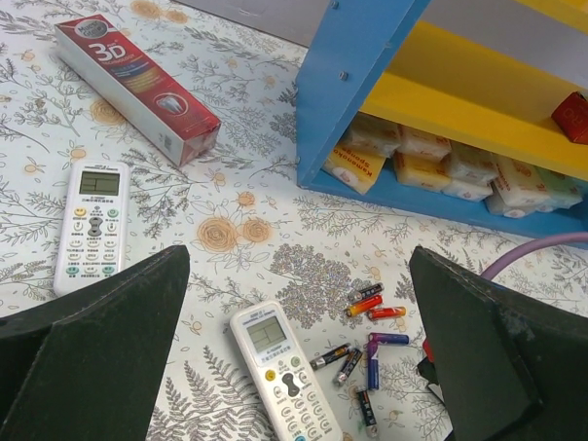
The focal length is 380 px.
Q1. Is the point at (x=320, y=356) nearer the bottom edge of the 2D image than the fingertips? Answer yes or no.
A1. Yes

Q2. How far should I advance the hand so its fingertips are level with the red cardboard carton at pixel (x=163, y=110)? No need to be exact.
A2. 24cm

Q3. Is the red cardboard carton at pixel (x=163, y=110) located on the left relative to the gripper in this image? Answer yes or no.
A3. Yes

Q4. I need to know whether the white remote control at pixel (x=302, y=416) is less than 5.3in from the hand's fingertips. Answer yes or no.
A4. No

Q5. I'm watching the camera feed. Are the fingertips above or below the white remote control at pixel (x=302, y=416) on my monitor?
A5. Above

